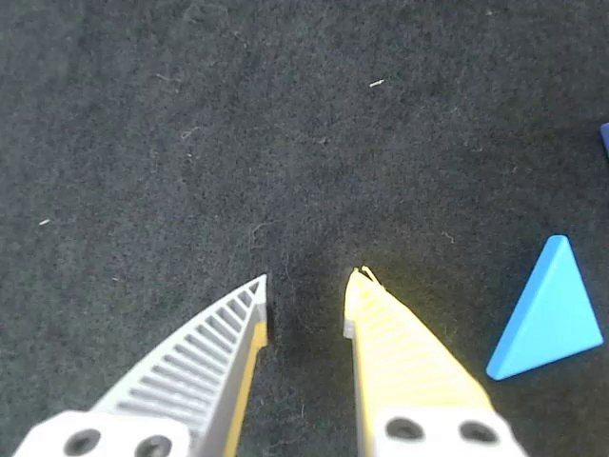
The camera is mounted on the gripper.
The z-distance from the camera to the blue triangle at pixel x=552, y=314 is 5 inches.
The z-distance from the camera to point x=464, y=408 is 3 inches.
The z-distance from the camera to point x=180, y=414 is 3 inches.
The z-distance from the camera to point x=412, y=39 is 5 inches.
